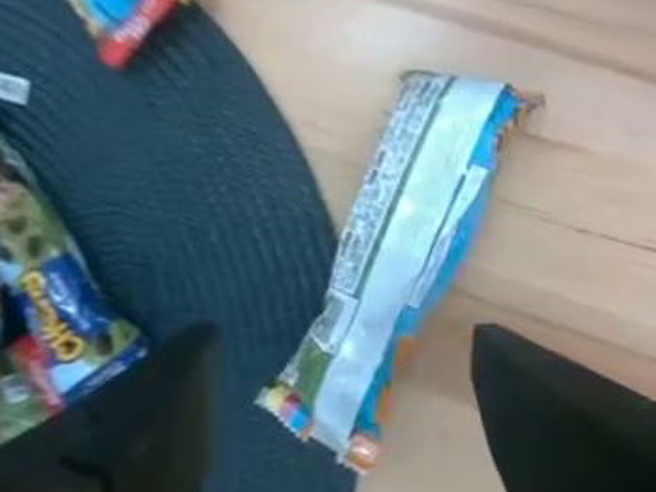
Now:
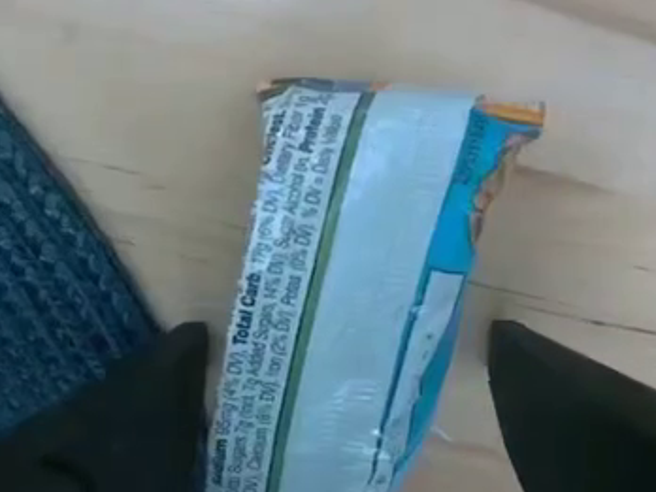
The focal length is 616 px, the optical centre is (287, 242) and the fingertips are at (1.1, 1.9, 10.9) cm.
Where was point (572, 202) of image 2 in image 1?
[565, 157]
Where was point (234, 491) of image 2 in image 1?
[351, 259]
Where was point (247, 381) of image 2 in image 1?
[369, 204]
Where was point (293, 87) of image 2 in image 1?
[416, 73]
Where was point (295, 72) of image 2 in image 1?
[415, 75]
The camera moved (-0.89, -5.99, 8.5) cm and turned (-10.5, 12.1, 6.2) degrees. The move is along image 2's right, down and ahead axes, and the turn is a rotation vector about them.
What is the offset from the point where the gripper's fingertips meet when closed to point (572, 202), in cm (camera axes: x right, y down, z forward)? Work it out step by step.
In image 1: (565, 157)
Lens distortion: small
Without the rotation = (565, 157) rotated by (10.5, -12.1, -6.2) degrees = (413, 25)
Parallax in y = 25 − 202 = -177 px
Pixels from centre = 25 − 242 = -217 px
Depth = (focal length × move down − pixels from centre × move ahead) / parallax = (616 × (-5.99) − (-217) × 8.5) / (-177) = (-3689.84 − (-1844.5)) / (-177) = -1845.34 / (-177) = 10.4 cm
Right of the camera = (x − centre x) × depth / focal length = (572 − 287) × 10.4 / 616 = 4.8 cm
Down from the camera = (y − centre y) × depth / focal length = (202 − 242) × 10.4 / 616 = -0.7 cm
Offset = (right, down, depth) − fingertips = (4.8, -0.7, 10.4) − (1.1, 1.9, 10.9) = (3.7, -2.6, -0.5) cm
If I closed now, would that point be between the fingertips? no
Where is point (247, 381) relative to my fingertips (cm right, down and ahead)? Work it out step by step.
In image 1: (369, 204)
Lens distortion: small
Without the rotation = (369, 204) rotated by (10.5, -12.1, -6.2) degrees = (228, 87)
Parallax in y = 87 − 381 = -294 px
Pixels from centre = 87 − 242 = -155 px
Depth = (focal length × move down − pixels from centre × move ahead) / parallax = (616 × (-5.99) − (-155) × 8.5) / (-294) = (-3689.84 − (-1317.5)) / (-294) = -2372.34 / (-294) = 8.1 cm
Right of the camera = (x − centre x) × depth / focal length = (247 − 287) × 8.1 / 616 = -0.5 cm
Down from the camera = (y − centre y) × depth / focal length = (381 − 242) × 8.1 / 616 = 1.8 cm
Offset = (right, down, depth) − fingertips = (-0.5, 1.8, 8.1) − (1.1, 1.9, 10.9) = (-1.6, -0.1, -2.8) cm
If I closed now, would that point be between the fingertips? maybe
